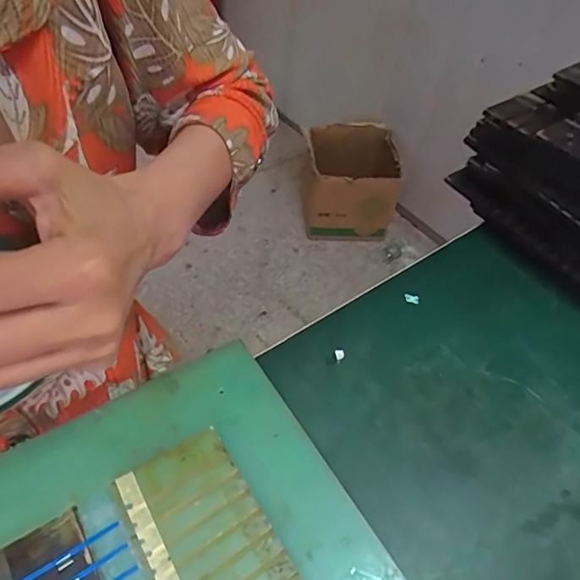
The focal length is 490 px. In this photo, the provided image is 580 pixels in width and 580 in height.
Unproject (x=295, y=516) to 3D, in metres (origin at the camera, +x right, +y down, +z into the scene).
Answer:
(0.003, 0.127, 0.273)

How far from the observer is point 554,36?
2.721 ft

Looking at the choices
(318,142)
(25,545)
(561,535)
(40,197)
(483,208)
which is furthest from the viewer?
(318,142)

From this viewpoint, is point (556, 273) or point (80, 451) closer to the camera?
point (80, 451)

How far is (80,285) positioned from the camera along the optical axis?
0.578 feet

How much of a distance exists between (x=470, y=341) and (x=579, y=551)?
0.142 metres

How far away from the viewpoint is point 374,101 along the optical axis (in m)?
1.355

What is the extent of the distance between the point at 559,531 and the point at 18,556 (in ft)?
0.968

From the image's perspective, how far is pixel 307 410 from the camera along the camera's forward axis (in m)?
0.312

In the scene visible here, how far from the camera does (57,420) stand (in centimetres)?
31.7

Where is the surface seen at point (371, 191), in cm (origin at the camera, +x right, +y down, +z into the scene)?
(21.4, -25.9, 127.7)

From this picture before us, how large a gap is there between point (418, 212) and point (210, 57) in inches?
45.90

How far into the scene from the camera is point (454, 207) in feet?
4.185

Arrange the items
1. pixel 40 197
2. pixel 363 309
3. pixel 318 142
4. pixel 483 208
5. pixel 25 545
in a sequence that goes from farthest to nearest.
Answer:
pixel 318 142, pixel 483 208, pixel 363 309, pixel 25 545, pixel 40 197

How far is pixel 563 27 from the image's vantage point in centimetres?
80.2

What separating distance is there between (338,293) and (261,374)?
1.016 metres

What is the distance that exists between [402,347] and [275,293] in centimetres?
95.6

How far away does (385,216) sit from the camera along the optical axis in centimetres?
138.0

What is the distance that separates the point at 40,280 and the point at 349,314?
9.14 inches

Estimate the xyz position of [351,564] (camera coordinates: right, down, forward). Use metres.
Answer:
(0.033, 0.146, 0.258)

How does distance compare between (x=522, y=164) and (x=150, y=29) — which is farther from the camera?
(x=522, y=164)

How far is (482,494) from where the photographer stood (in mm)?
290

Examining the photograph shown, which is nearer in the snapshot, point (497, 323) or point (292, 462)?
point (292, 462)
